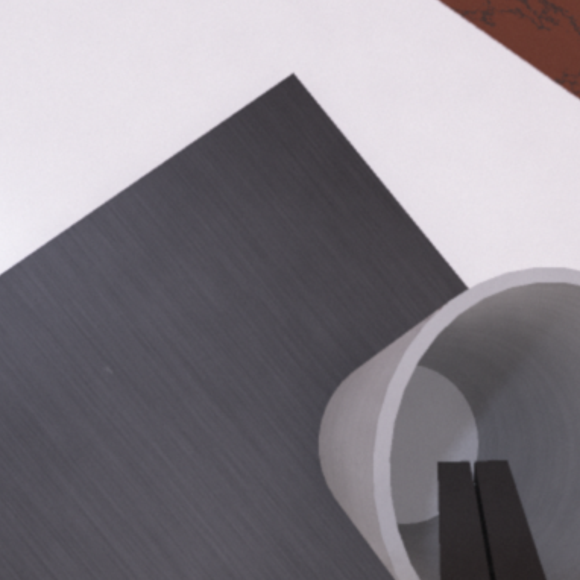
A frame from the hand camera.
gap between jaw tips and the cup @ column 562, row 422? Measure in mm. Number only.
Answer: 75
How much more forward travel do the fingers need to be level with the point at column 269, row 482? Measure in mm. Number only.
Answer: 84
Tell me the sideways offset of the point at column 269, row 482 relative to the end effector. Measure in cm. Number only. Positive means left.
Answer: 5.0
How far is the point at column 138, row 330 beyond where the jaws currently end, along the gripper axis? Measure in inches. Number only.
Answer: 3.6
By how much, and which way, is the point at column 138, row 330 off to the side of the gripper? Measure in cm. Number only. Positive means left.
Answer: 8.7
